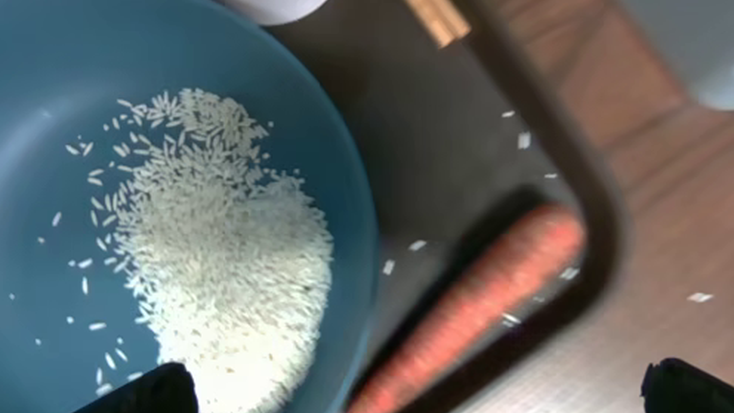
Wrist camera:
From the viewpoint of the camera, is the carrot seen at [468, 313] to the right or left of the rice seen at [222, 259]?
Right
Is the gap between the gripper fingertips and the plate seen at [30, 126] at most 320 mm, measured in a straight line? Return a boolean.
True
Determine whether the plate seen at [30, 126] is down or up from the carrot seen at [468, 313] in the image.
Up
Toward the rice seen at [222, 259] in the image: is the plate seen at [30, 126] moved up or down?
Down
